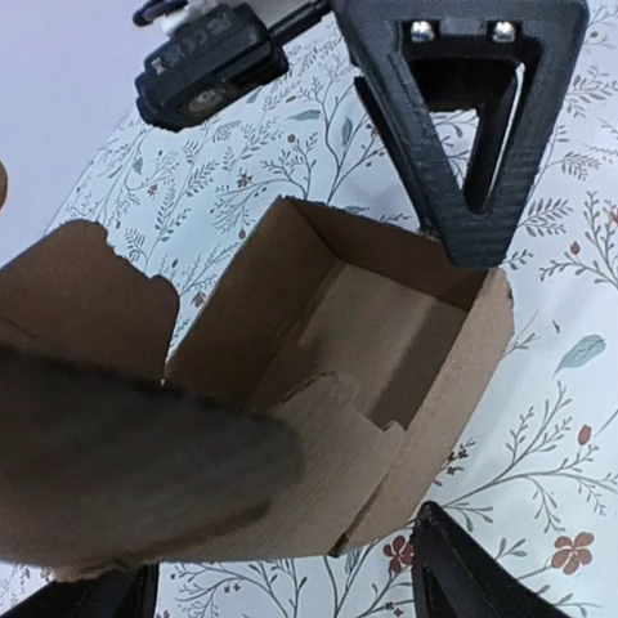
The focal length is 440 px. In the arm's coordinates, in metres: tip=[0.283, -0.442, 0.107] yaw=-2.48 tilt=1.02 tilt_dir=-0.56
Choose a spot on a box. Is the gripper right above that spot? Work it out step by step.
Box: at (340, 327)
Where the gripper would land: (350, 527)
Error right in the picture ~ -0.022 m
Error up in the picture ~ 0.098 m
Picture right, in the arm's axes = (cos(yaw), sin(yaw)) = (cos(-2.48), sin(-2.48)) = (-0.789, -0.614)
Picture up, in the arm's axes = (-sin(yaw), cos(yaw)) = (0.614, -0.789)
Move = error right * picture right + error up * picture up = -0.022 * (-0.789, -0.614) + 0.098 * (0.614, -0.789) = (0.078, -0.064) m
Target = tip + move = (0.283, -0.442) + (0.078, -0.064) = (0.361, -0.506) m
Length of the move = sqrt(0.078**2 + (-0.064)**2) = 0.101 m
Lined up (within 0.02 m)? 0.101 >= 0.02, so no
